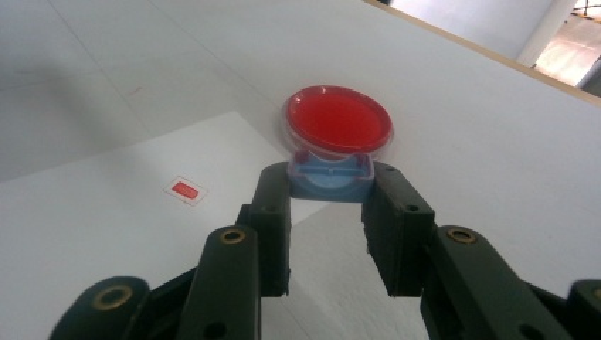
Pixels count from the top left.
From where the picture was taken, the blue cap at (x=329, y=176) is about 81 mm away.
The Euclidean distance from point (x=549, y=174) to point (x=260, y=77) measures 238 mm.
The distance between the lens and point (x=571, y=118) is 292 mm.
